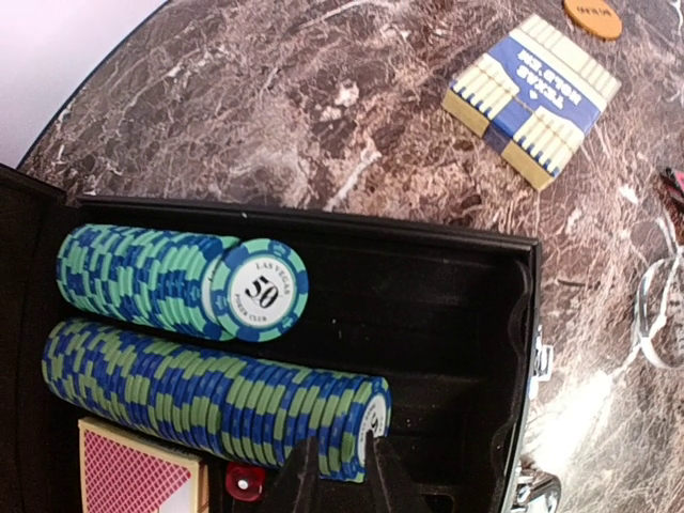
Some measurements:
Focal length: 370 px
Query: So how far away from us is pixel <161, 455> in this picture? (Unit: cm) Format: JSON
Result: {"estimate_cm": 12.3}
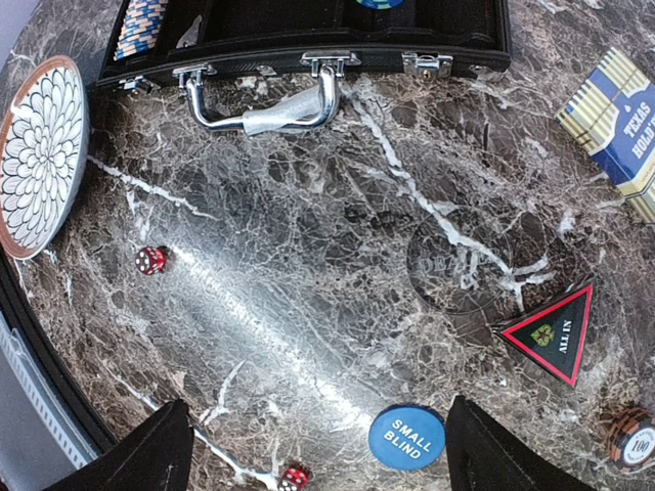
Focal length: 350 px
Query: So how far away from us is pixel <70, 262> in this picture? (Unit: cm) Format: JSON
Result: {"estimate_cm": 28.0}
